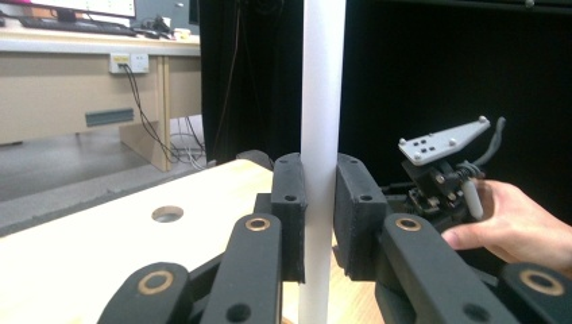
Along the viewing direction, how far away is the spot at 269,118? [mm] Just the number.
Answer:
1585
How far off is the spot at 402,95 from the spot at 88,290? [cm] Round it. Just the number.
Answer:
105
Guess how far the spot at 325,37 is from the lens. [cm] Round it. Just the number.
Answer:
9
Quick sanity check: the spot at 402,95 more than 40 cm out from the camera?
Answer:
Yes.
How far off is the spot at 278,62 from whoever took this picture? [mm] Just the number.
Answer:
1445
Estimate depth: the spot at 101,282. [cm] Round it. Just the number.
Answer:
34
